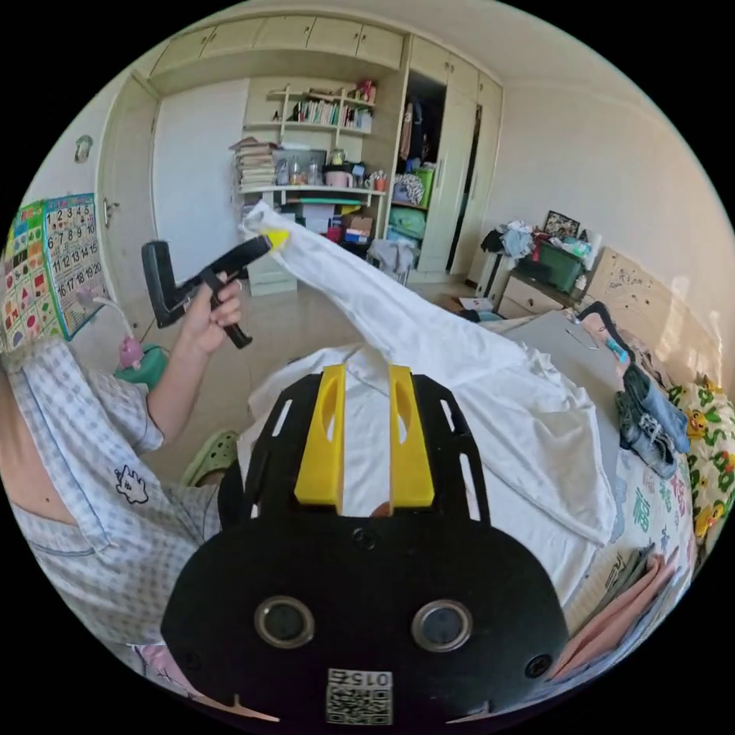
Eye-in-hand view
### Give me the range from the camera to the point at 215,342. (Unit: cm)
Close to 27.0 centimeters.

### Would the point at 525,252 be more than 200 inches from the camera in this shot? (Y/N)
N

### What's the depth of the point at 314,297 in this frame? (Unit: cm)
Approximately 215.2 centimeters.

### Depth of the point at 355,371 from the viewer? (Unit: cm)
Roughly 41.4 centimeters from the viewpoint.

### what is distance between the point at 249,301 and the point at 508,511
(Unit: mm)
Estimated: 2425 millimeters.

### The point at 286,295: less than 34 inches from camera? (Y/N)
N

